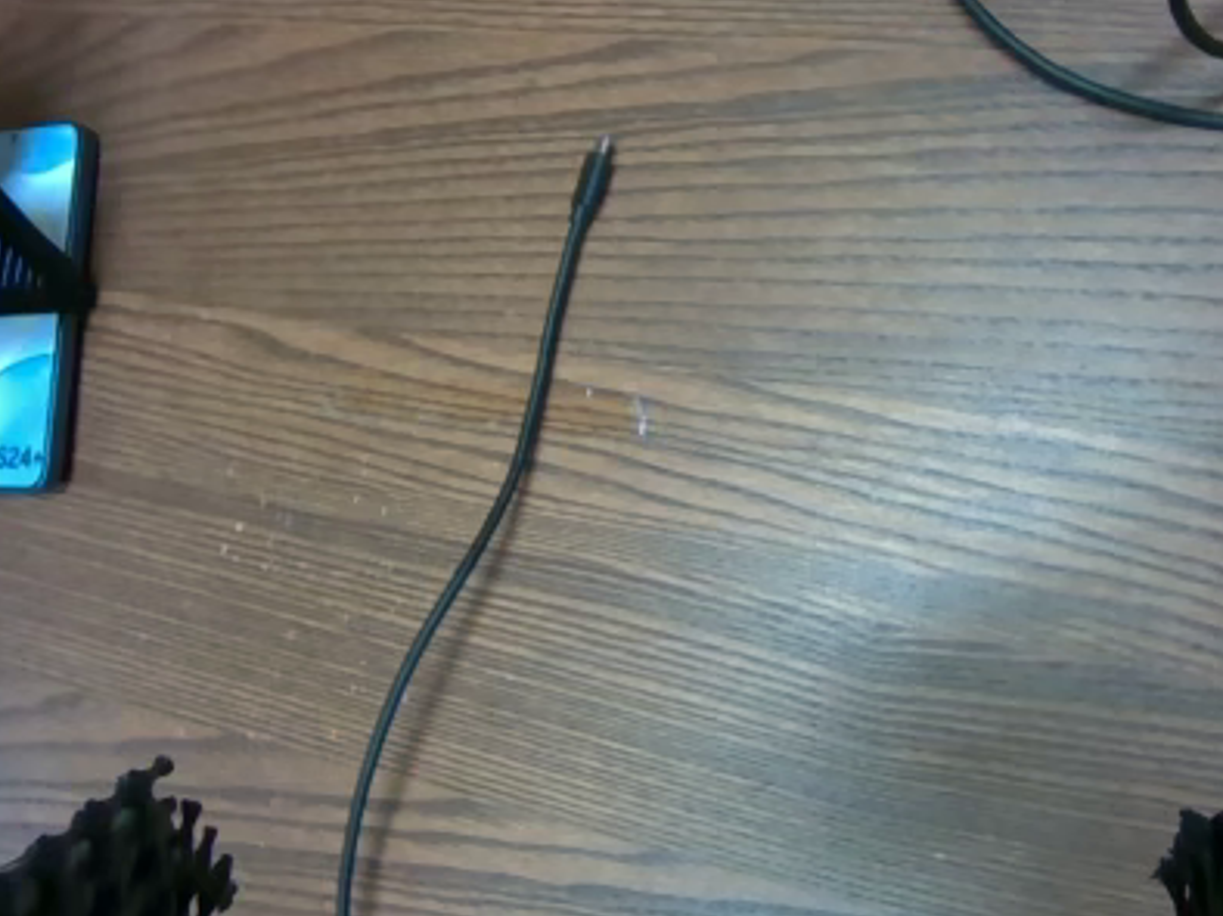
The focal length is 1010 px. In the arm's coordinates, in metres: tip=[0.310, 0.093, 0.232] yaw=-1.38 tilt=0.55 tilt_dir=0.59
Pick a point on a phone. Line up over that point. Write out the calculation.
Phone: pixel (1, 355)
Spot straight below the gripper: (884, 649)
Gap right in the image ≈ -0.360 m
Gap up in the image ≈ 0.111 m
Image right, in the arm's axes = (cos(yaw), sin(yaw)) = (cos(-1.38), sin(-1.38)) = (0.190, -0.982)
Image up, in the arm's axes = (-sin(yaw), cos(yaw)) = (0.982, 0.190)
Move = gap right * image right + gap up * image up = -0.360 * (0.190, -0.982) + 0.111 * (0.982, 0.190) = (0.041, 0.375) m
Goal = tip + move = (0.310, 0.093) + (0.041, 0.375) = (0.351, 0.468) m
Length of the move = sqrt(0.041^2 + 0.375^2) = 0.377 m
Lined up already (within 0.02 m)? 0.377 >= 0.02, so no
